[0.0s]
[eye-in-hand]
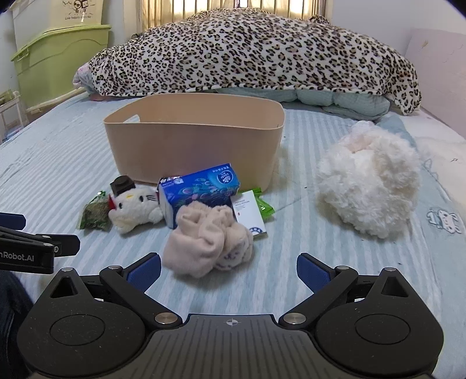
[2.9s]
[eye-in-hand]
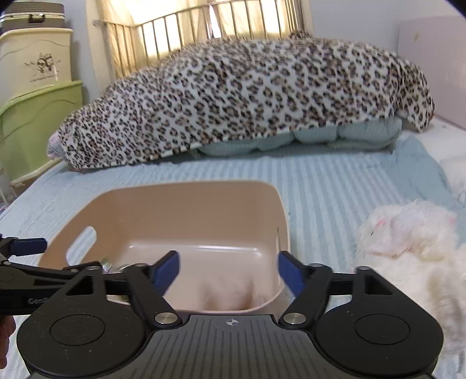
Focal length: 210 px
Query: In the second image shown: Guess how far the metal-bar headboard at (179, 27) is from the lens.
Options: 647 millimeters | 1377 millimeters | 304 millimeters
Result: 1377 millimeters
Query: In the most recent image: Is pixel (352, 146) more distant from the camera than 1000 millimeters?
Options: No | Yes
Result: No
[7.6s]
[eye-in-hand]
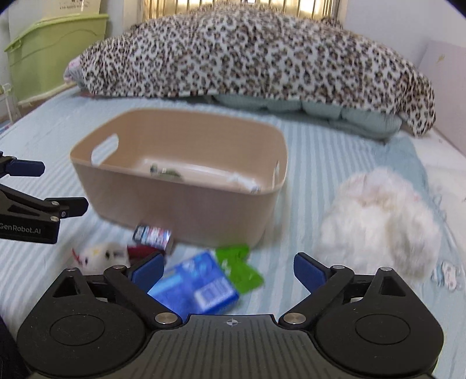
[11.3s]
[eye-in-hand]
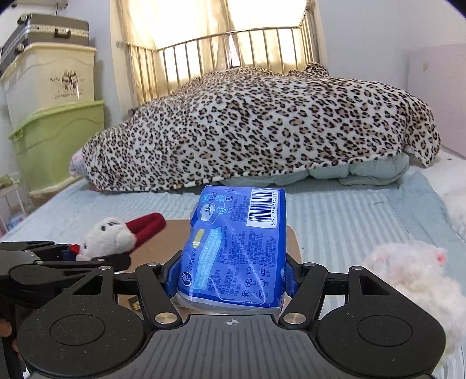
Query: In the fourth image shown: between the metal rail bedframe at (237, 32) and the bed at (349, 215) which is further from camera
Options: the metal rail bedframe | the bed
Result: the metal rail bedframe
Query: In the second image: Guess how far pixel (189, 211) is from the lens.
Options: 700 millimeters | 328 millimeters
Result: 328 millimeters
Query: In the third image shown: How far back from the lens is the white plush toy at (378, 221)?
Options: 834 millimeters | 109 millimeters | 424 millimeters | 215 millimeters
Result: 215 millimeters
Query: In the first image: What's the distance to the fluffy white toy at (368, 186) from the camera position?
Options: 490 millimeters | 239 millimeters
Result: 239 millimeters
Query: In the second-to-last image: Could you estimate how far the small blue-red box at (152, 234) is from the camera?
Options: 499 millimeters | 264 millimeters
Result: 264 millimeters
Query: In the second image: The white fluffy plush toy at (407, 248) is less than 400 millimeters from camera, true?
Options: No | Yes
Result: Yes
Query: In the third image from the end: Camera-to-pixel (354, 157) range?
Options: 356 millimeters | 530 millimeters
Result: 530 millimeters
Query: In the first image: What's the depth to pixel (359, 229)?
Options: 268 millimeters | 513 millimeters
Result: 268 millimeters
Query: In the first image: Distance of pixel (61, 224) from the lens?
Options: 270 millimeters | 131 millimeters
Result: 270 millimeters
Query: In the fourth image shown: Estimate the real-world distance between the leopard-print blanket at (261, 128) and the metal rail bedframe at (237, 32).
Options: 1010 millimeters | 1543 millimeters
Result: 1543 millimeters
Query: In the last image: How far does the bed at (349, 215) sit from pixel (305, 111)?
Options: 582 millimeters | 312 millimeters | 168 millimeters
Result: 312 millimeters
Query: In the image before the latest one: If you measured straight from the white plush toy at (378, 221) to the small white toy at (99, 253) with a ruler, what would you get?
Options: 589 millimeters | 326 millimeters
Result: 326 millimeters
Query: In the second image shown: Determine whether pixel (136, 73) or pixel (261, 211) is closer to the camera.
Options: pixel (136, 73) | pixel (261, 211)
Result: pixel (261, 211)
